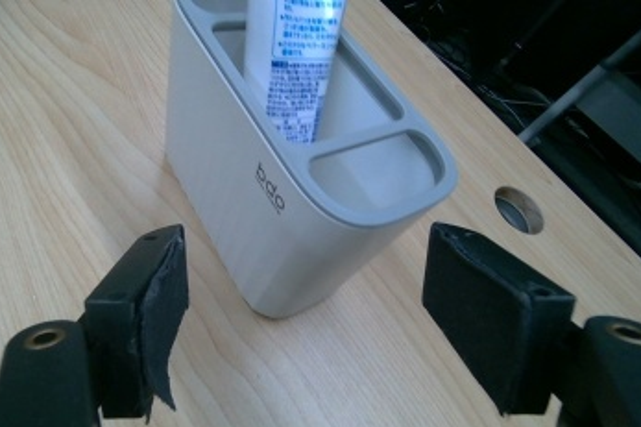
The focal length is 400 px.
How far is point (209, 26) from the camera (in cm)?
17.1
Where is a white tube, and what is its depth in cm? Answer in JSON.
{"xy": [294, 26], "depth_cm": 17.3}
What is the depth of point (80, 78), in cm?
28.5
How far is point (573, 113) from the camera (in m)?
1.73
